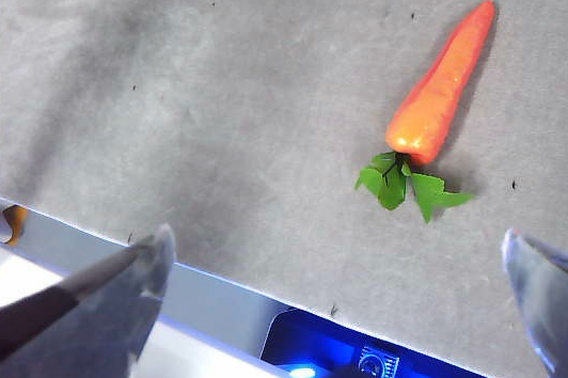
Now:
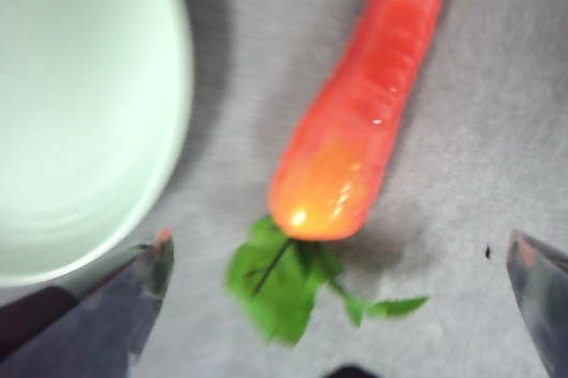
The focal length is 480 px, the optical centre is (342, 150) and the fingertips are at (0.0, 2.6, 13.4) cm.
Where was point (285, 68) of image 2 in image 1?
[400, 85]
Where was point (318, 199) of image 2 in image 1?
[412, 128]
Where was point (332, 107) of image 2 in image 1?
[421, 89]
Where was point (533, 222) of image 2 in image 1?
[541, 165]
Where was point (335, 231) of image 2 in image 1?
[420, 146]
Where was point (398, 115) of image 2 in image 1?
[458, 94]
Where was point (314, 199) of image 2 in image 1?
[409, 128]
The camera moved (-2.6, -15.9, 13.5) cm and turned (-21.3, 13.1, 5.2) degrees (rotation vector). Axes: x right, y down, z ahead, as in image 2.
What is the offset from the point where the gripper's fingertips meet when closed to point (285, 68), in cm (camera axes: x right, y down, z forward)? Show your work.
Same point in image 1: (400, 85)
Lens distortion: small
Corrected for the turn = (400, 85) rotated by (21.3, -13.1, -5.2) degrees = (273, -117)
Parallax in y = -117 - 68 = -185 px
Pixels from centre = -117 - 150 = -267 px
Depth = (focal length * move down - pixels from centre * move ahead) / parallax = (480 * (-15.9) - (-267) * 13.5) / (-185) = (-7632 - (-3604.5)) / (-185) = -4027.5 / (-185) = 21.8 cm
Right of the camera = (x - centre x) * depth / focal length = (285 - 342) * 21.8 / 480 = -2.6 cm
Down from the camera = (y - centre y) * depth / focal length = (68 - 150) * 21.8 / 480 = -3.7 cm
Offset = (right, down, depth) - fingertips = (-2.6, -3.7, 21.8) - (0.0, 2.6, 13.4) = (-2.6, -6.3, 8.4) cm
Would the fingertips close on that exact spot? no
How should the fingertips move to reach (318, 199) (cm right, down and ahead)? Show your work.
Same point in image 1: (412, 128)
Lens distortion: small
Corrected for the turn = (412, 128) rotated by (21.3, -13.1, -5.2) degrees = (291, -65)
Parallax in y = -65 - 199 = -264 px
Pixels from centre = -65 - 150 = -215 px
Depth = (focal length * move down - pixels from centre * move ahead) / parallax = (480 * (-15.9) - (-215) * 13.5) / (-264) = (-7632 - (-2902.5)) / (-264) = -4729.5 / (-264) = 17.9 cm
Right of the camera = (x - centre x) * depth / focal length = (318 - 342) * 17.9 / 480 = -0.9 cm
Down from the camera = (y - centre y) * depth / focal length = (199 - 150) * 17.9 / 480 = 1.8 cm
Offset = (right, down, depth) - fingertips = (-0.9, 1.8, 17.9) - (0.0, 2.6, 13.4) = (-0.9, -0.8, 4.5) cm
Would the fingertips close on that exact spot? no
